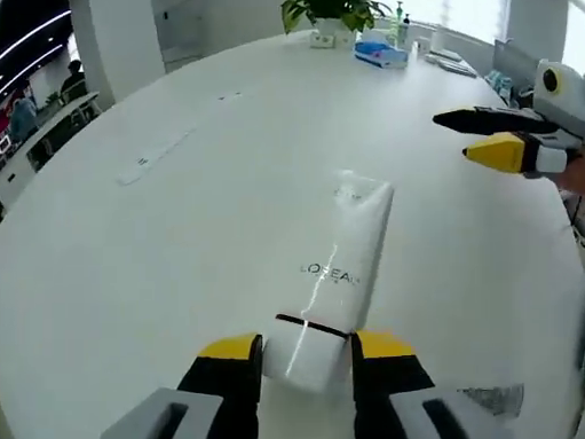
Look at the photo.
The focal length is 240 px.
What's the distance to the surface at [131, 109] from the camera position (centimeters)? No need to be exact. Its depth is about 49 centimeters.
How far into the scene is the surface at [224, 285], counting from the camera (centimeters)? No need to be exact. Approximately 16 centimeters.
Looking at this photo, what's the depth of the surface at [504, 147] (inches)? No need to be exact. 4 inches.
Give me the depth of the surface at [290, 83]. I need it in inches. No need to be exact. It's about 17 inches away.
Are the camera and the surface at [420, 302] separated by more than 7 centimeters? yes
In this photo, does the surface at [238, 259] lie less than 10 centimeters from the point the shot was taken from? no
